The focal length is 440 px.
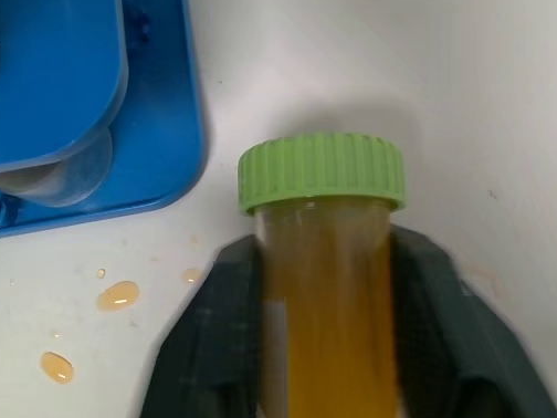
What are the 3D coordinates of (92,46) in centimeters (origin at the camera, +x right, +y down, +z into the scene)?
(-3.4, -2.9, 7.8)

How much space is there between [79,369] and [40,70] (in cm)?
7.9

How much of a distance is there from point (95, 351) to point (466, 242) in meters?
0.101

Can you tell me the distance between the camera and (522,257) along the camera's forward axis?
0.105 metres

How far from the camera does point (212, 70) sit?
122 millimetres

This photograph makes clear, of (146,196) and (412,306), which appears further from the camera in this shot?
(146,196)

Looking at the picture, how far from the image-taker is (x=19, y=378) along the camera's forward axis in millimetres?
118

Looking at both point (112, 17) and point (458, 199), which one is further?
point (458, 199)

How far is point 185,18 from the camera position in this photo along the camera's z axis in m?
0.121

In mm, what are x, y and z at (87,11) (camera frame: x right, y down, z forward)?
(-35, -36, 79)

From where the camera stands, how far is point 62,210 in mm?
120

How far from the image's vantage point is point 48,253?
0.122 meters

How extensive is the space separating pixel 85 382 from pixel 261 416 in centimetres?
6.2

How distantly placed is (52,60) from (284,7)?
0.227 feet

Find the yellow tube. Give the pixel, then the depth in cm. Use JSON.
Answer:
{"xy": [328, 309], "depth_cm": 7.9}

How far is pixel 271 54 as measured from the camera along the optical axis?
0.397ft

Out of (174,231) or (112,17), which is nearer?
(112,17)

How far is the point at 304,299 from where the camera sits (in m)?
0.080
